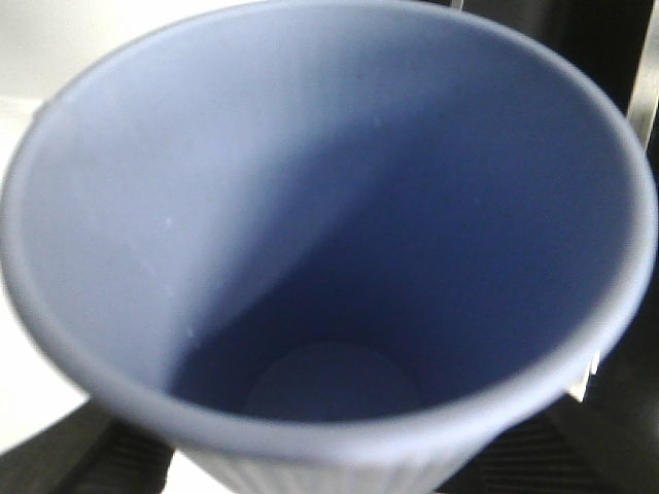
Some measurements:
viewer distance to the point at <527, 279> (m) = 0.086
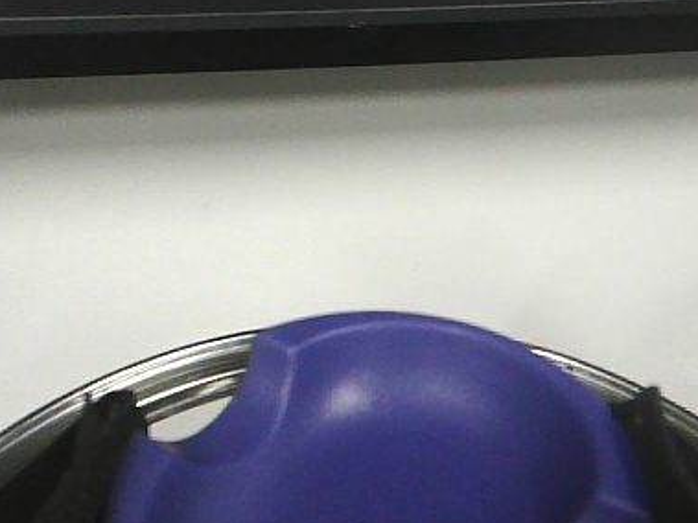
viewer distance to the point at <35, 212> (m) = 0.413
